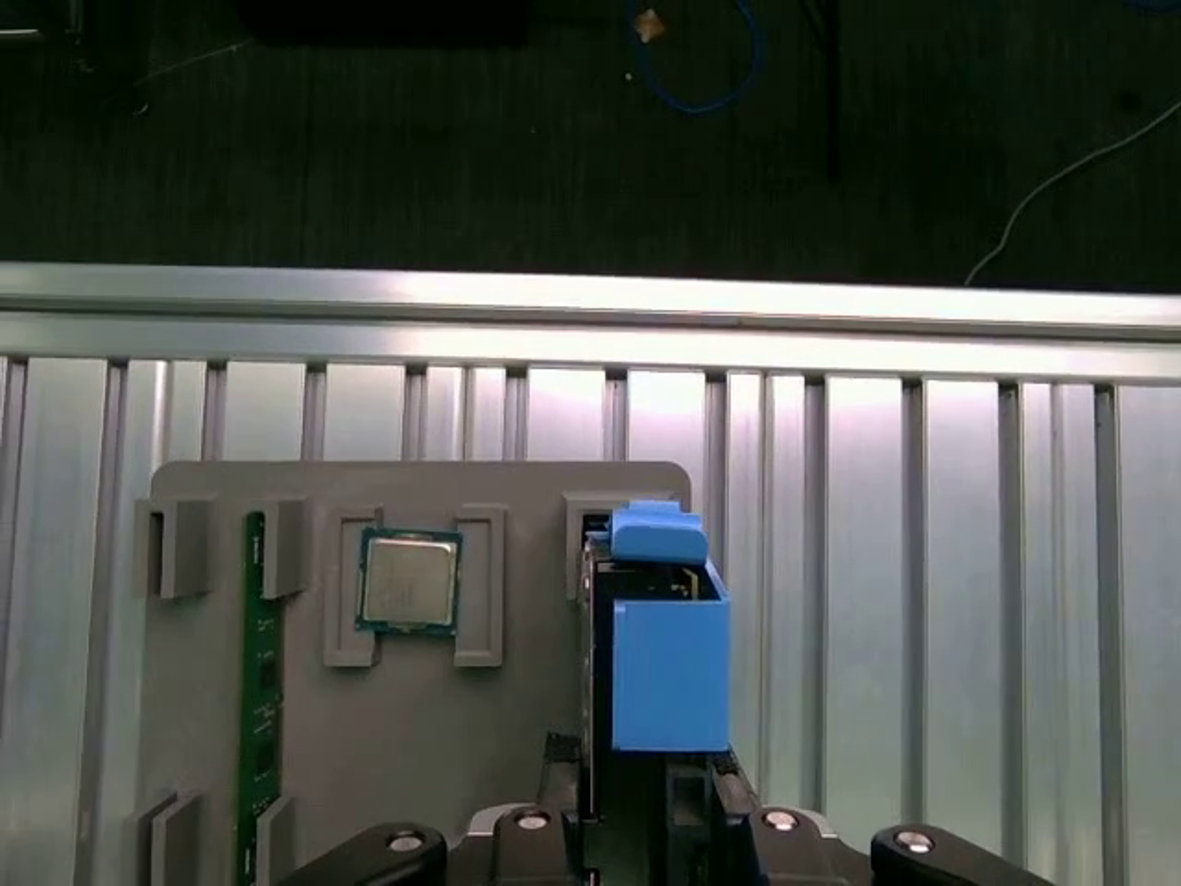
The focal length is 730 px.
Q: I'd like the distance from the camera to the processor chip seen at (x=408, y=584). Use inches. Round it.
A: 10 inches
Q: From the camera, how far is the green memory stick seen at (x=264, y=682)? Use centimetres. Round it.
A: 26 centimetres
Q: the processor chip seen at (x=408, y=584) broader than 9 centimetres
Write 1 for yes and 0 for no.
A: 0
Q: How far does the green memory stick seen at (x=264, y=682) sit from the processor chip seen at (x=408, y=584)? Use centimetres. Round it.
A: 6 centimetres
